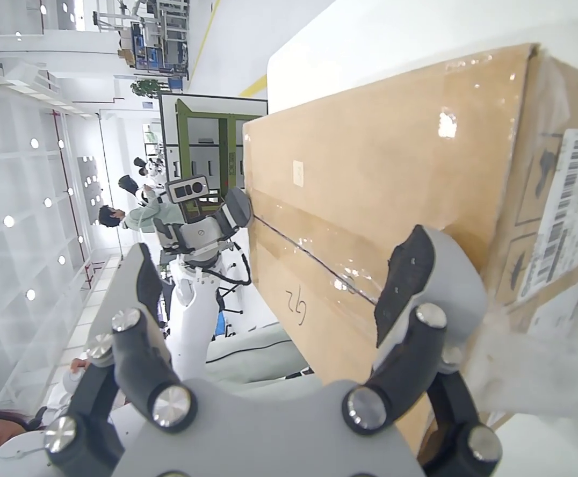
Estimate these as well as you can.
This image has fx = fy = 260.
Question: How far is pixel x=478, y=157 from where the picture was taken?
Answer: 9.1 cm.

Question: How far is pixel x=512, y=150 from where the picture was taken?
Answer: 8.2 cm.

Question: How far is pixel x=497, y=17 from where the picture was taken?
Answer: 19.4 cm.

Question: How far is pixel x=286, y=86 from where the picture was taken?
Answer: 54.2 cm.

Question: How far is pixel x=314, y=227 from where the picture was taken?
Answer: 21.4 cm.

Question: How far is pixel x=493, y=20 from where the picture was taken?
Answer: 19.7 cm.

